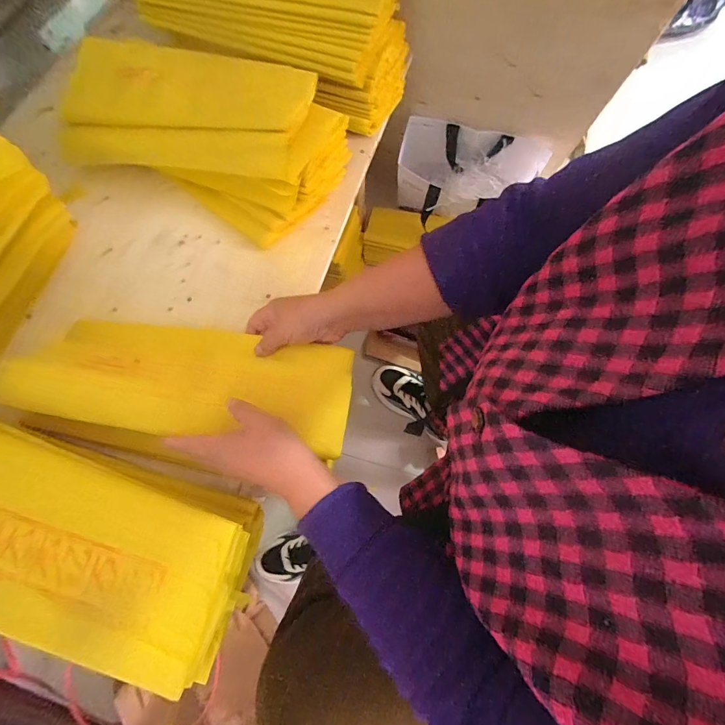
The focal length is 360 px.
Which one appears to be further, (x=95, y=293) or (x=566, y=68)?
(x=566, y=68)

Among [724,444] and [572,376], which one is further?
[572,376]

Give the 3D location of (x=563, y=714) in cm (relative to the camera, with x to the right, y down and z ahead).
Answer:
(7.9, 13.9, 14.1)

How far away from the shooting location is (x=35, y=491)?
317 millimetres

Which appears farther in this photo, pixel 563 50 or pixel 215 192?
pixel 563 50

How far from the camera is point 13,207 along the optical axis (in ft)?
1.446

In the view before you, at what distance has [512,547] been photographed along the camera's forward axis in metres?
0.203

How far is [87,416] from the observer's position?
1.250 ft

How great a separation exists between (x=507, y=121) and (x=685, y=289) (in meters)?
0.818

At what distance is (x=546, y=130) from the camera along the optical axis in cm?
78.9

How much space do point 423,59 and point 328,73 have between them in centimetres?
31.0

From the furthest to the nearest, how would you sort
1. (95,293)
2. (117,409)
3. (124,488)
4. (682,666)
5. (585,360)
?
(95,293)
(117,409)
(124,488)
(585,360)
(682,666)

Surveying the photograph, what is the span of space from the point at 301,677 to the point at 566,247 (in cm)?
44.6

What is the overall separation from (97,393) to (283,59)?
53.8 cm

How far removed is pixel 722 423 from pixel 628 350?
49 mm

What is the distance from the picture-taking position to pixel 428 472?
398 mm

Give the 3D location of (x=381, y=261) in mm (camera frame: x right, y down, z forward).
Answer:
(51, -280, 1004)

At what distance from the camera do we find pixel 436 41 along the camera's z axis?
67.9 cm

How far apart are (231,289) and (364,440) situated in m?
0.474

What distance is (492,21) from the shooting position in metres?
0.609

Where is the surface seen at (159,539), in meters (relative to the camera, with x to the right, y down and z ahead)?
(-0.170, 0.149, 0.298)

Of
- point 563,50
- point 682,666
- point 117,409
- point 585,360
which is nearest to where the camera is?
point 682,666

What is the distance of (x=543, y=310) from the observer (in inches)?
9.58
